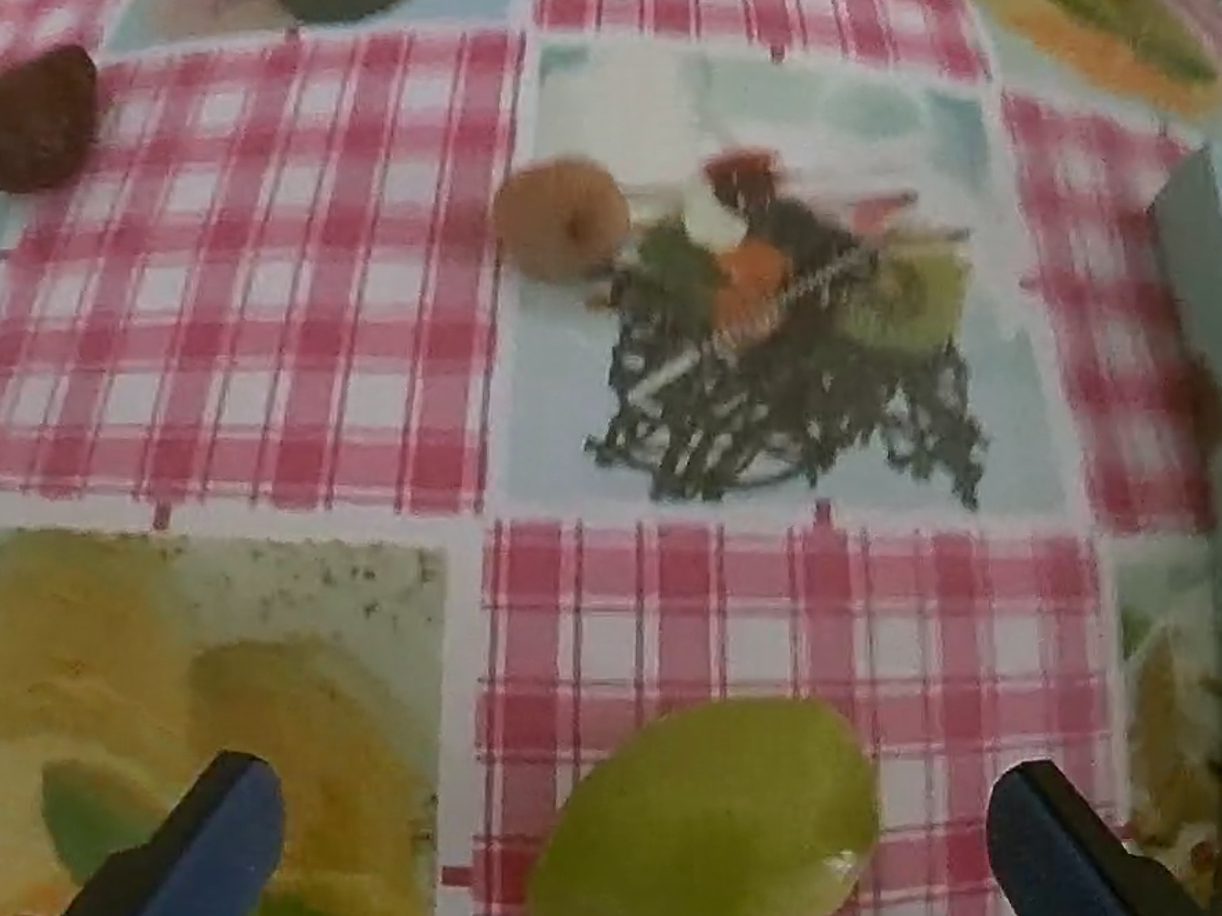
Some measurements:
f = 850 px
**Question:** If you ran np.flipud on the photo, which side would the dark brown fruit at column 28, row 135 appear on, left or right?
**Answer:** left

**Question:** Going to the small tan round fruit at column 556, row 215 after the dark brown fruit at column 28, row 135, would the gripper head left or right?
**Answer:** right

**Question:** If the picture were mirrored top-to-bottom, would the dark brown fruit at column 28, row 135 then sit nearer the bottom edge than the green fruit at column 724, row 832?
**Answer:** yes

